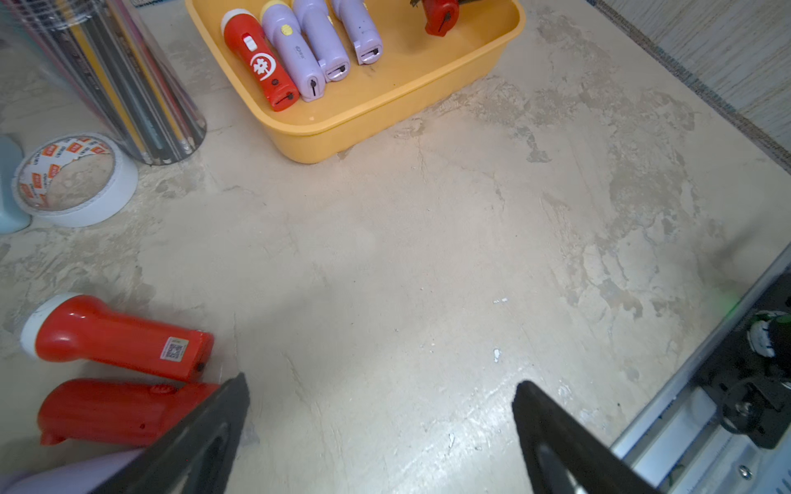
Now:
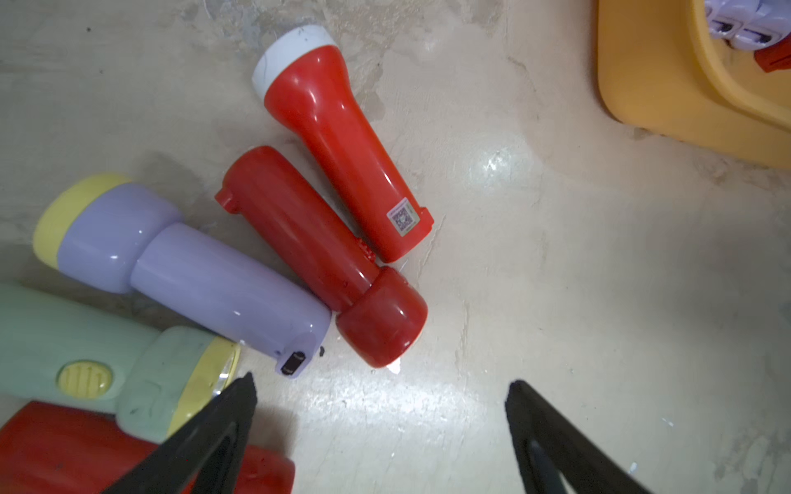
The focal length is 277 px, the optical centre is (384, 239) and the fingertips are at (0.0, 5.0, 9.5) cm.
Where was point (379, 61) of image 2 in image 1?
[136, 264]
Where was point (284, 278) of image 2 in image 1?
[105, 456]
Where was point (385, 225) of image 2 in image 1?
[163, 364]
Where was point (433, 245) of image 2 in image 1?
[236, 337]
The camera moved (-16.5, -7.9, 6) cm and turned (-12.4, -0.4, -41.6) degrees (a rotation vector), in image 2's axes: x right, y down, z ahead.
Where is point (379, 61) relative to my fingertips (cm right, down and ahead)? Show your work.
Same point in image 1: (136, 264)
Lens distortion: small
Corrected for the turn = (136, 264) rotated by (12.4, 0.4, 41.6) degrees = (192, 26)
Shift in x = 192 - 379 = -187 px
Pixels from centre = 192 - 384 = -192 px
Depth = (focal length · move right - pixels from centre · move ahead) / shift = (277 · (-16.5) - (-192) · 6) / (-187) = (-4570.5 - (-1152)) / (-187) = -3418.5 / (-187) = 18.3 cm
Right of the camera ≈ -0.3 cm
Down from the camera ≈ -11.1 cm
Offset = (right, down, depth) - fingertips = (-0.3, -11.1, 18.3) - (0.0, 5.0, 9.5) = (-0.3, -16.1, 8.8) cm
Would closing now pinch that exact spot? no
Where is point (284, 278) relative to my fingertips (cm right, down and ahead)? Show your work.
Same point in image 1: (105, 456)
Lens distortion: small
Corrected for the turn = (105, 456) rotated by (12.4, 0.4, 41.6) degrees = (75, 164)
Shift in x = 75 - 284 = -209 px
Pixels from centre = 75 - 384 = -309 px
Depth = (focal length · move right - pixels from centre · move ahead) / shift = (277 · (-16.5) - (-309) · 6) / (-209) = (-4570.5 - (-1854)) / (-209) = -2716.5 / (-209) = 13.0 cm
Right of the camera = (x - centre x) · depth / focal length = (284 - 384) · 13.0 / 277 = -4.7 cm
Down from the camera = (y - centre y) · depth / focal length = (278 - 239) · 13.0 / 277 = 1.8 cm
Offset = (right, down, depth) - fingertips = (-4.7, 1.8, 13.0) - (0.0, 5.0, 9.5) = (-4.7, -3.2, 3.5) cm
Would closing now pinch that exact spot? no
